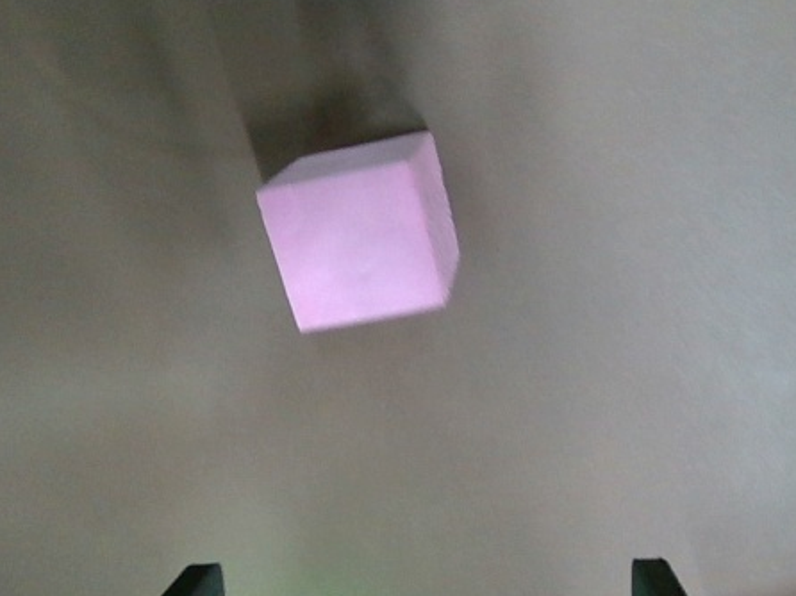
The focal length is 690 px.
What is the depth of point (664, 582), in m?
0.134
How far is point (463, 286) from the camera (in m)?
0.340
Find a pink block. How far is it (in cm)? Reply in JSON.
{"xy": [357, 216], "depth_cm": 27.0}
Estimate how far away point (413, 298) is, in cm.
28.3
